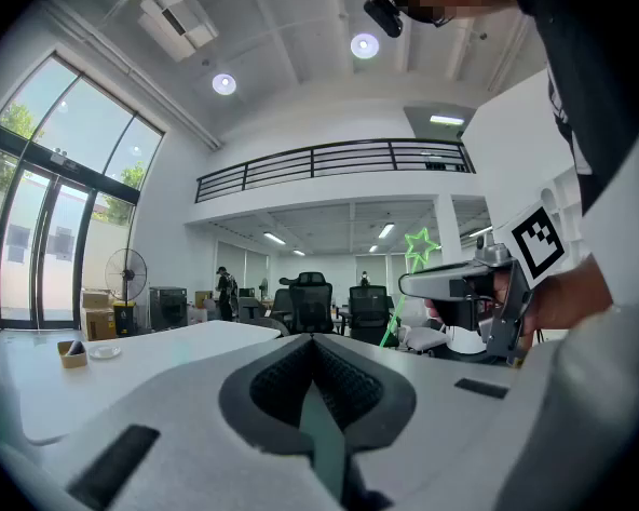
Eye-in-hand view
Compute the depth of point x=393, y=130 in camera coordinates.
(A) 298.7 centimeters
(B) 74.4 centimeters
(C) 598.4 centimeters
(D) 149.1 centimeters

A

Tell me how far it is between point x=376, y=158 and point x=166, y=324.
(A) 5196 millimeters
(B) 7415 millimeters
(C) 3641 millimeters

A

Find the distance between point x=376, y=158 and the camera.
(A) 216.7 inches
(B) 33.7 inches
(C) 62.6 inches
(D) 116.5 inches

D

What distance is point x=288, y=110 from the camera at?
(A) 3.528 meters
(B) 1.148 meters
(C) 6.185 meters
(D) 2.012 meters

A

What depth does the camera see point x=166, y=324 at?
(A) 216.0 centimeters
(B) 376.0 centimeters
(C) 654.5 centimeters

A

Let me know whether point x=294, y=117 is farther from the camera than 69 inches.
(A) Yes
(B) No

A

